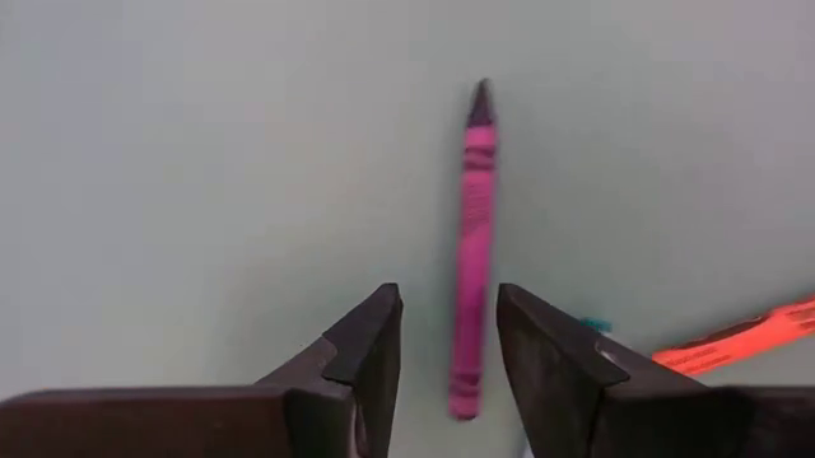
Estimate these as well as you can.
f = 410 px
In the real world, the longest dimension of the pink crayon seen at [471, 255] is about 9.3 cm.
